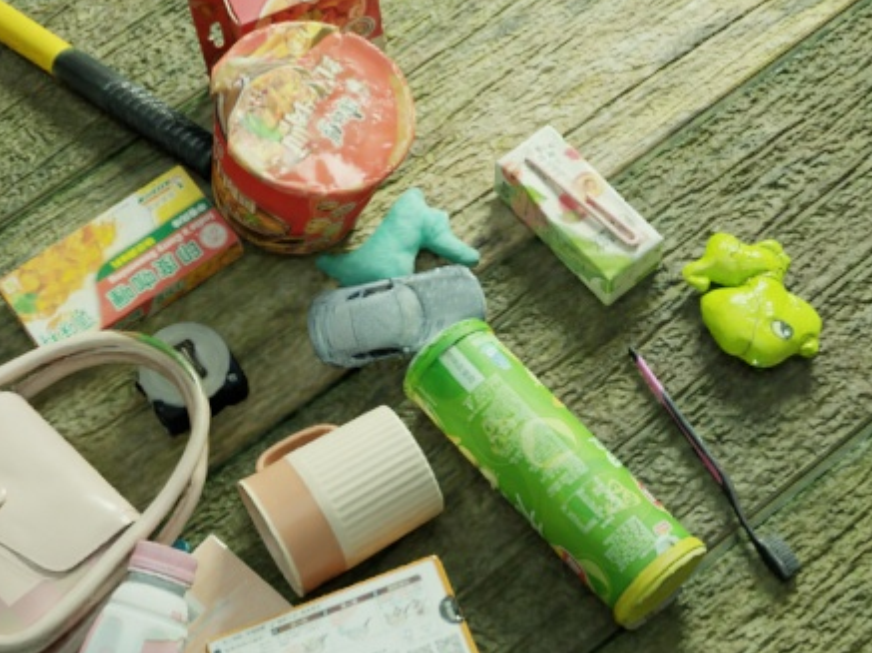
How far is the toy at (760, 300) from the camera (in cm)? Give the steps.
Edges: (716, 233), (783, 362)
Real size across the view ≈ 9.7 cm
Size in the image = √((783 - 716)² + (362 - 233)²) = 145 px
Focal length ≈ 1830 px
Depth = focal length · real size / size in the image = 1830 · 9.7 / 145 = 122.4 cm
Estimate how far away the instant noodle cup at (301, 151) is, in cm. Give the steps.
Edges: (313, 21), (313, 254)
Real size across the view ≈ 15.9 cm
Size in the image = 254 - 21 = 233 px
Depth = focal length · real size / size in the image = 1830 · 15.9 / 233 = 124.9 cm
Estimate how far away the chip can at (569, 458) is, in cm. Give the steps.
Edges: (426, 344), (674, 595)
Real size across the view ≈ 22.4 cm
Size in the image = √((674 - 426)² + (595 - 344)²) = 353 px
Depth = focal length · real size / size in the image = 1830 · 22.4 / 353 = 116.1 cm
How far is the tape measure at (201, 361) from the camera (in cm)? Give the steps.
Edges: (164, 327), (212, 414)
Real size across the view ≈ 6.7 cm
Size in the image = √((212 - 164)² + (414 - 327)²) = 99 px
Depth = focal length · real size / size in the image = 1830 · 6.7 / 99 = 123.8 cm
